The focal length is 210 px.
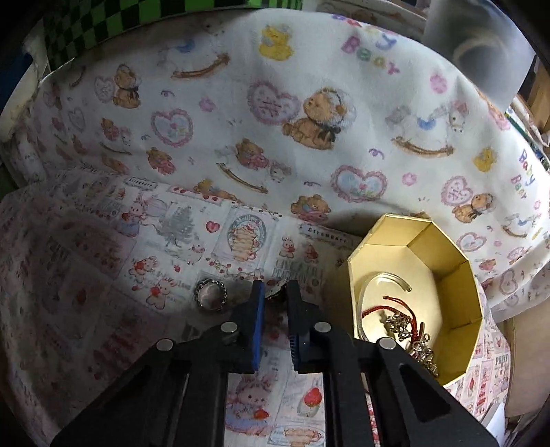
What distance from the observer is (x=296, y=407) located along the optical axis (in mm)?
91

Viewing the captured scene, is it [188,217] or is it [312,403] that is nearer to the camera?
[312,403]

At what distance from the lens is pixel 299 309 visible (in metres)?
0.092

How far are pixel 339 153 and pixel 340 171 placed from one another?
1.3cm

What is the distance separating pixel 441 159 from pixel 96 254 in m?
0.248

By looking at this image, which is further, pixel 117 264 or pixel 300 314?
pixel 117 264

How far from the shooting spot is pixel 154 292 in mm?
120

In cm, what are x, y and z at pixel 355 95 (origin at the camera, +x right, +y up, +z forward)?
(3.8, 6.4, 8.0)

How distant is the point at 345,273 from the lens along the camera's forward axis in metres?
0.105

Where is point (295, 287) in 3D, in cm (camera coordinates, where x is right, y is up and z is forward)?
(1.1, -3.0, 11.0)

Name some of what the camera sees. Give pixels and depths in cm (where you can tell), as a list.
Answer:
- open gold octagonal box (447,248): 12.8 cm
- teddy-bear blanket (309,120): 9.8 cm
- clear bangle (384,279)
- printed cloth (102,258): 12.2 cm
- metal chain (408,330)

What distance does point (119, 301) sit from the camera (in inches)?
4.32

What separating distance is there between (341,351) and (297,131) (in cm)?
10.5

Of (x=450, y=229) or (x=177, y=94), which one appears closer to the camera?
(x=177, y=94)

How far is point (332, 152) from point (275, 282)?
88 millimetres

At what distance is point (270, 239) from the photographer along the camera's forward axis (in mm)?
152

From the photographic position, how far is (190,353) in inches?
2.49

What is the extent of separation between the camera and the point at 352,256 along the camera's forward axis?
106 millimetres
